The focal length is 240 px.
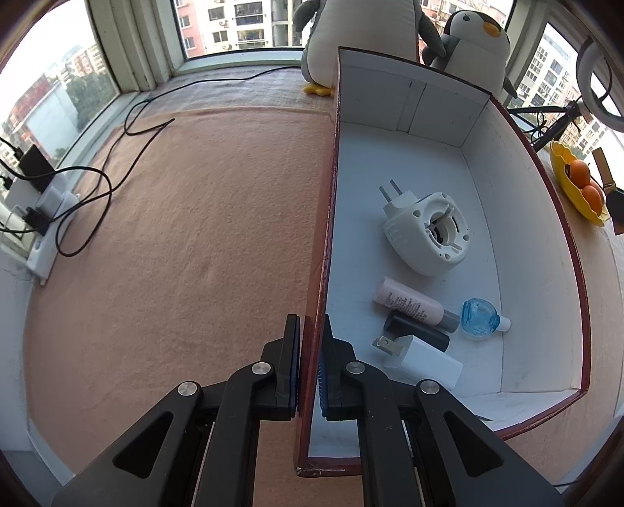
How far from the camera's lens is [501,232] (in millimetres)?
185

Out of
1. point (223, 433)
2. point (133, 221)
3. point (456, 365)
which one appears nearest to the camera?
point (223, 433)

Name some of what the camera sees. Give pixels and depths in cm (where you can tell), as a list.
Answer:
- white charger (425,363): 12.7 cm
- pink tube (410,304): 15.8 cm
- black tube (415,332)
- small blue bottle (482,316): 16.0 cm

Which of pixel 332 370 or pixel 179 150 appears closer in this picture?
pixel 332 370

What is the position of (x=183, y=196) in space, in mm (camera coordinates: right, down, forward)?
(-127, -64, 216)

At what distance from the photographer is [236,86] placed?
1.025 ft

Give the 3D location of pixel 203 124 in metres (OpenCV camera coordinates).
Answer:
(-0.141, -0.183, 0.266)

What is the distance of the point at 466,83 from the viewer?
0.553 ft

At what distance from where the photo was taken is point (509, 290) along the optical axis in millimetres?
167

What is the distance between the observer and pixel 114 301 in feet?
0.559

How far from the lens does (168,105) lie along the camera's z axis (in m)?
0.299

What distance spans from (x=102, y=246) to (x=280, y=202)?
20.6 centimetres

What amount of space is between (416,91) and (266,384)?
300mm

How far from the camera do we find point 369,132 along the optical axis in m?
0.257

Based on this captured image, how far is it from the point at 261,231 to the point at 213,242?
43mm

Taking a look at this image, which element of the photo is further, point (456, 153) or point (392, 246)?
point (456, 153)

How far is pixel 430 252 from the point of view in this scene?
0.490 ft

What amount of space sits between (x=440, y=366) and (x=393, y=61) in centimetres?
27.7
